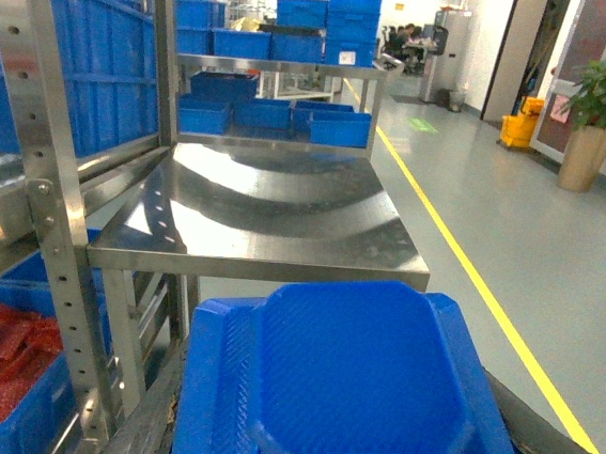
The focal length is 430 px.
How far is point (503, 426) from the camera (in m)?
0.066
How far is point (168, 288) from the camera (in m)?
1.457
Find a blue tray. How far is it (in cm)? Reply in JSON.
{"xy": [298, 403], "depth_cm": 6.2}
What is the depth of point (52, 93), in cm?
54.6
